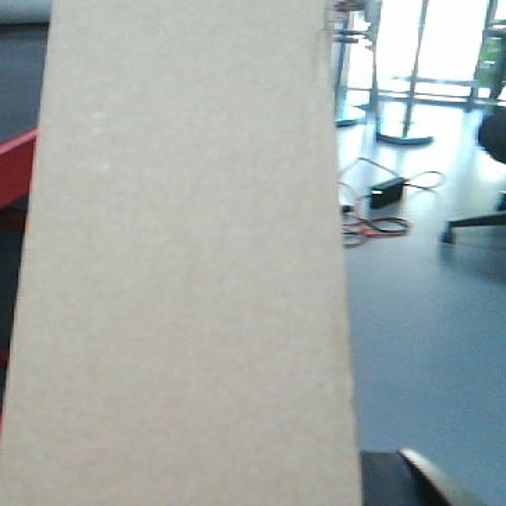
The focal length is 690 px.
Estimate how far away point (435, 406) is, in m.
1.718
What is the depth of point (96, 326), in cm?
9.2
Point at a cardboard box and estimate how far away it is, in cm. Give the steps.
Location: (183, 279)
Edge pixels: (13, 334), (349, 334)
Size in the image = 349 - 13 = 336 px
Real size ~ 4.4 cm
Depth = focal length * real size / size in the image = 690 * 4.4 / 336 = 9.0 cm
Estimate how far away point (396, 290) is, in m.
2.183
